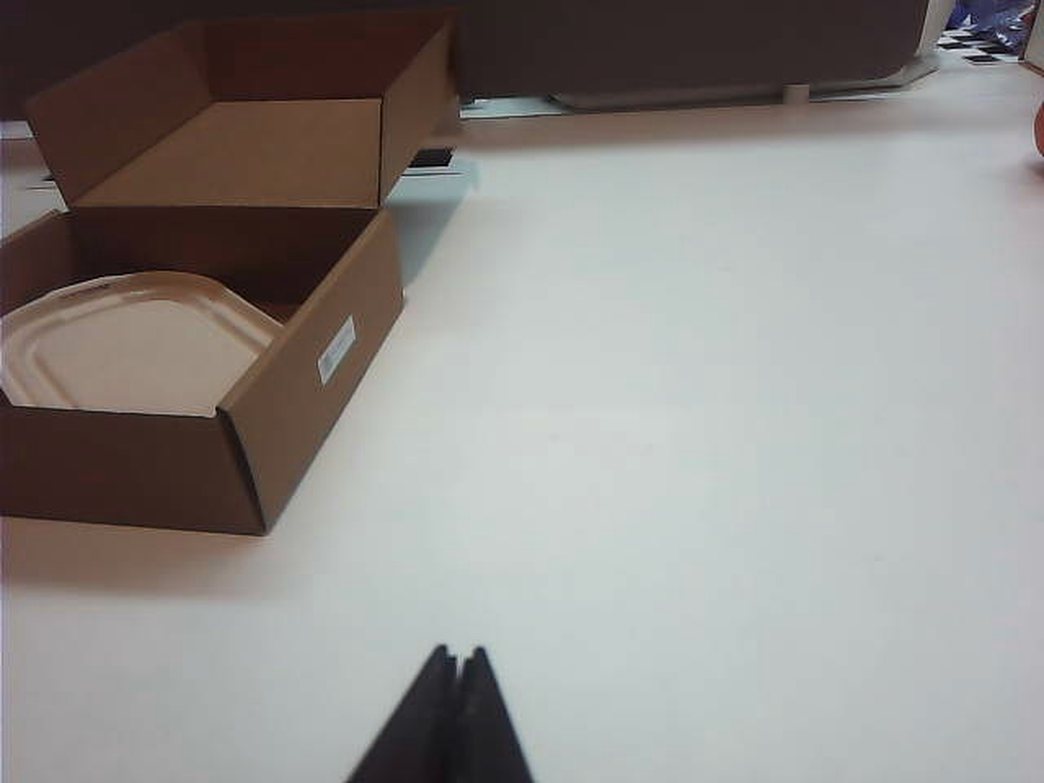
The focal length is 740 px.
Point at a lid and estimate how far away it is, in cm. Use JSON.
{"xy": [281, 110], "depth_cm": 55.2}
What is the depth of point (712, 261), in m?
0.466
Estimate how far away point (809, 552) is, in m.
0.274
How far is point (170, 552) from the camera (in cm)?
29.1
